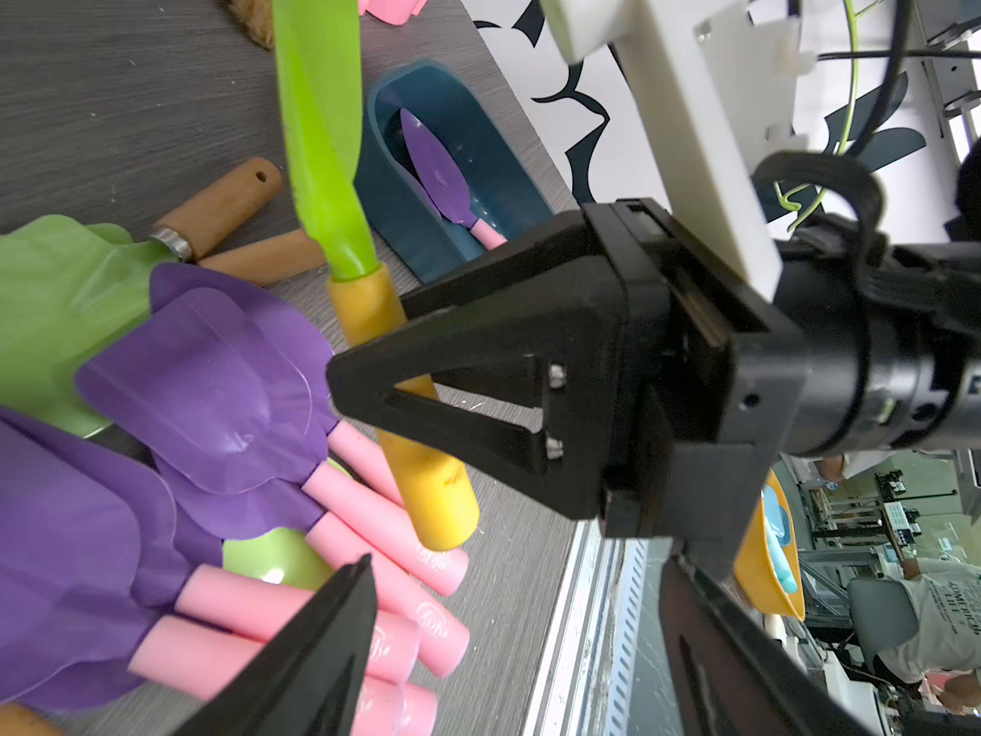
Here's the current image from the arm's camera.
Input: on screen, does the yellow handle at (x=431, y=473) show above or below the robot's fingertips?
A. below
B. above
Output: B.
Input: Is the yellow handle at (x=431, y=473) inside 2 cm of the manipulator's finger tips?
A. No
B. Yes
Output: A.
